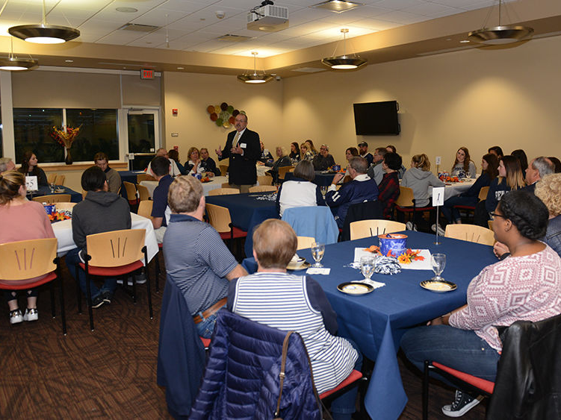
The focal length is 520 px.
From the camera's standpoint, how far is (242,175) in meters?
7.82

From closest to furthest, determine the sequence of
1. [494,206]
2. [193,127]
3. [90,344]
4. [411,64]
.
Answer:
[90,344], [494,206], [411,64], [193,127]

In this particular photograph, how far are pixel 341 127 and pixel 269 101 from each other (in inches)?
100

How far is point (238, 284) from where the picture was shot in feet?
7.00

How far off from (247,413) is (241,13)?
6677mm

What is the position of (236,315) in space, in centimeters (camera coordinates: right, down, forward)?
(-17, 42, 206)

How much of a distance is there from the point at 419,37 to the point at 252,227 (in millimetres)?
4876

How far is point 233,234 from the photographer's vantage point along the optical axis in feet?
18.8

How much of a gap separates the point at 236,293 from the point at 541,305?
1.29 meters

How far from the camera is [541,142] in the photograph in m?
8.56

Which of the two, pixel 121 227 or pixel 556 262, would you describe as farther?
pixel 121 227

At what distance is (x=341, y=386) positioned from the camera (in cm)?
233

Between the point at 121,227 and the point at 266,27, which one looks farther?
the point at 266,27

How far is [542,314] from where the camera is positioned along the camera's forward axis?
2198mm

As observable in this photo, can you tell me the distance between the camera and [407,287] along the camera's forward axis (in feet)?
8.87

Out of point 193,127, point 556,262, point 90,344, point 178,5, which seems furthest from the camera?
point 193,127

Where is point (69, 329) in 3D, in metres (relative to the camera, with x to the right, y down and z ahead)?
(-1.75, 0.99, 4.36)

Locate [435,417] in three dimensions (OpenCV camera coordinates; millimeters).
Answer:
(879, 1175, 2926)

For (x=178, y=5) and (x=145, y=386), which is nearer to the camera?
(x=145, y=386)

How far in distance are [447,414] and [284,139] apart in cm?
1202

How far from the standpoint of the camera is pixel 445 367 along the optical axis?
2.45 meters

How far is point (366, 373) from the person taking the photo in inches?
104

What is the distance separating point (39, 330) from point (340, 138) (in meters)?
9.50
